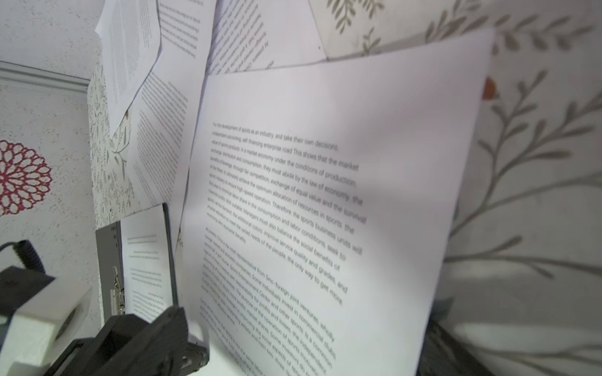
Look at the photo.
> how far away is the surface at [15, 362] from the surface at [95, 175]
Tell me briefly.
Measured in 3D, the distance from the surface at [95, 175] to the surface at [15, 362] is 60.2 cm.
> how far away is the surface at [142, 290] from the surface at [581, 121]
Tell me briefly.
Measured in 3D, the distance from the surface at [581, 121] to the surface at [142, 290] is 43.7 cm.
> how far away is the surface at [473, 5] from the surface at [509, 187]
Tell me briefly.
Measured in 3D, the distance from the surface at [509, 187] to the surface at [473, 5] is 5.6 cm.
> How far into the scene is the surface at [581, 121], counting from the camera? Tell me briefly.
From the lens, the surface at [581, 121] is about 6.6 cm away.
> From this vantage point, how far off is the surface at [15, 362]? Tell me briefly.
Seen from the camera, the surface at [15, 362] lies at a depth of 12.7 cm.
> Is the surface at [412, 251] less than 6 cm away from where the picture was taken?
no
